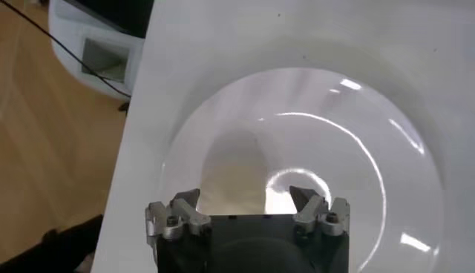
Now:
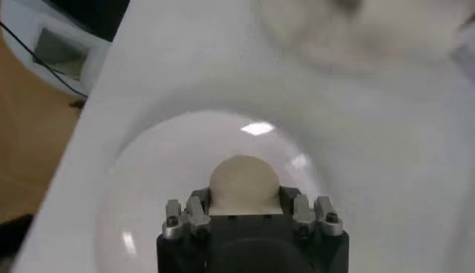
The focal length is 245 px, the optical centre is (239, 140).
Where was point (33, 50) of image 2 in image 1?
[82, 59]
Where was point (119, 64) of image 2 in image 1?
[161, 38]
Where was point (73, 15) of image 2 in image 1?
[110, 17]
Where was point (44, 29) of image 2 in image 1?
[87, 39]
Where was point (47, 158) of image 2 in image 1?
[107, 162]
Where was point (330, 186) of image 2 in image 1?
[429, 147]
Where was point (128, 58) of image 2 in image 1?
[169, 31]
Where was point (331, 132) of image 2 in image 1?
[422, 79]
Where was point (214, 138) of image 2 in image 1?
[277, 104]
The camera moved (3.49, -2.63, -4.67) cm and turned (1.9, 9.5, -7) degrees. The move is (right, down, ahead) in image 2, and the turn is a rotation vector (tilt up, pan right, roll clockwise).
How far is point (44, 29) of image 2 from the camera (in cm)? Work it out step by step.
Same point in image 1: (87, 39)
Lens distortion: small
Without the rotation = (87, 39) rotated by (-1.9, -9.5, 7) degrees = (42, 14)
Disparity in y = 14 - 29 = -15 px
Pixels from centre = 14 - 140 = -126 px
Depth = (focal length × move down - pixels from centre × move ahead) / disparity = (245 × (-2.63) - (-126) × (-4.67)) / (-15) = (-644.35 - 588.42) / (-15) = -1232.77 / (-15) = 82.2 cm
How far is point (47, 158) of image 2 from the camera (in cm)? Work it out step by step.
Same point in image 1: (107, 162)
Lens distortion: small
Without the rotation = (107, 162) rotated by (-1.9, -9.5, 7) degrees = (46, 152)
Disparity in y = 152 - 158 = -6 px, too small to triangulate
Depth by eye ≈ 103.6 cm
